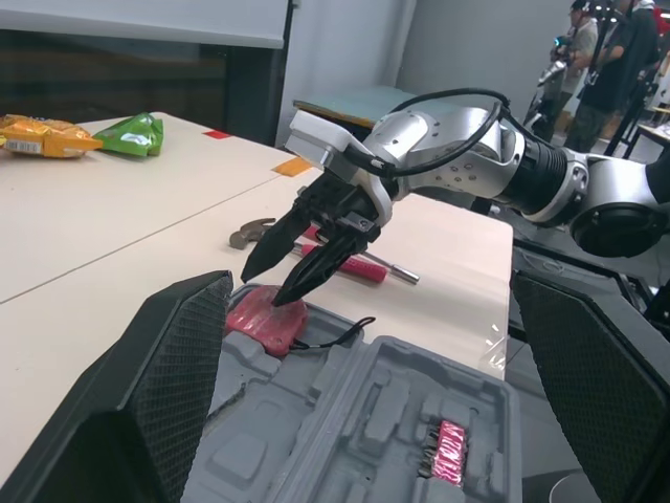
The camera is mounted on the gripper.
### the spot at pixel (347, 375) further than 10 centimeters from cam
yes

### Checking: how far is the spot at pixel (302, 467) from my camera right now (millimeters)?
Approximately 231 millimeters.

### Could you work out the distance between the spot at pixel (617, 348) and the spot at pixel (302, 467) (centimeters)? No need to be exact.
Close to 21 centimeters.

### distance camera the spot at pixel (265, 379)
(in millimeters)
Roughly 292 millimeters from the viewpoint.

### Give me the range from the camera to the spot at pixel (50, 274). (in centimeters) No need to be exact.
It's about 36 centimeters away.

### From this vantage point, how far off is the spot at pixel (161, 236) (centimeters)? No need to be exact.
Around 46 centimeters.

